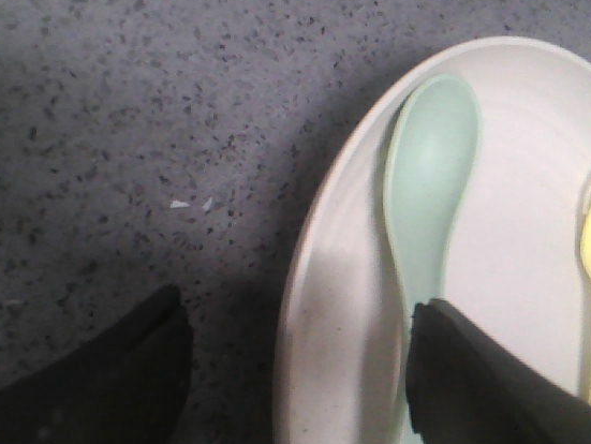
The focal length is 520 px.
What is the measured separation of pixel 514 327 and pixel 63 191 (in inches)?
6.74

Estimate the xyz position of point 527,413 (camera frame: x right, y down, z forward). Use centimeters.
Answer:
(3.2, 2.6, 7.2)

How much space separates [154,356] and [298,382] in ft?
0.22

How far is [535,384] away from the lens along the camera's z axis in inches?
3.13

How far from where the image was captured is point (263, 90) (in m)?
0.17

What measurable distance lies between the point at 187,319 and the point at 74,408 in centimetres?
4.3

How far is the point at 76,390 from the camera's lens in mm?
76

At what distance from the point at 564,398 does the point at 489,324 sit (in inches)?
5.19

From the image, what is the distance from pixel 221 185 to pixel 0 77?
0.201 feet

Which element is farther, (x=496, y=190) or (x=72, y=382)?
(x=496, y=190)

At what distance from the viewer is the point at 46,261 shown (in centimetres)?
13.2

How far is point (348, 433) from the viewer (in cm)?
16.3

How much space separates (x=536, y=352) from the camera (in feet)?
0.70

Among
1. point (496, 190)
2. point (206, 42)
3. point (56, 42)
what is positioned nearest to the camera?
point (56, 42)

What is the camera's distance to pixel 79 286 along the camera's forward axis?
0.443 ft

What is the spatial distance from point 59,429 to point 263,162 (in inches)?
4.27

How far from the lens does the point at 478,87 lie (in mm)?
186

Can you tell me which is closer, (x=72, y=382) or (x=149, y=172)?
(x=72, y=382)

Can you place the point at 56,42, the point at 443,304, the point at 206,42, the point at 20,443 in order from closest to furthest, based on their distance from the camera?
the point at 20,443 < the point at 443,304 < the point at 56,42 < the point at 206,42

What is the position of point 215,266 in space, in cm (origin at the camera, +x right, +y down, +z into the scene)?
(-2.3, 1.3, 15.3)

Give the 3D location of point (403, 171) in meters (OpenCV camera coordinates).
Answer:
(0.035, -0.016, 0.167)

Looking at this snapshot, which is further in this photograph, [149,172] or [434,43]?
[434,43]

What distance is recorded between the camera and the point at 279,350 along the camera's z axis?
0.433 ft
